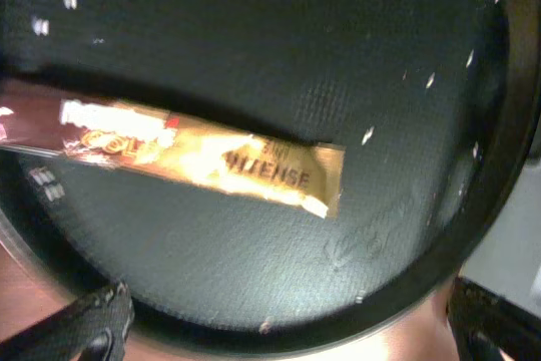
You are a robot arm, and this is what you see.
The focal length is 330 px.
Question: to reach the brown-gold wrapper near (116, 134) the gripper should move how much each direction in its frame
Answer in cm. A rough figure will do.
Answer: 9 cm left, 2 cm up, 8 cm forward

